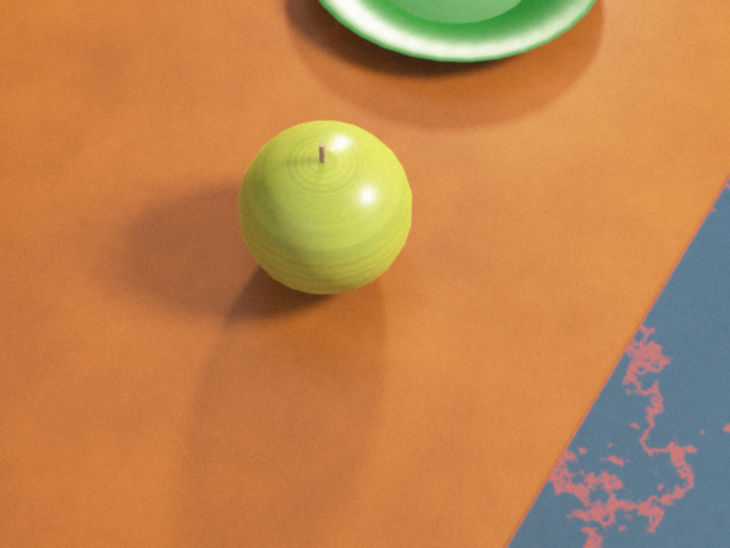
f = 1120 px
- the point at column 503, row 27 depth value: 21 inches
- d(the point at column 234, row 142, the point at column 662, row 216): 8 inches
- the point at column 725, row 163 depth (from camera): 20 inches
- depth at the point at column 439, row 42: 20 inches
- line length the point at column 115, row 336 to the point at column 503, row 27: 9 inches
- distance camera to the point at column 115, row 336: 18 inches
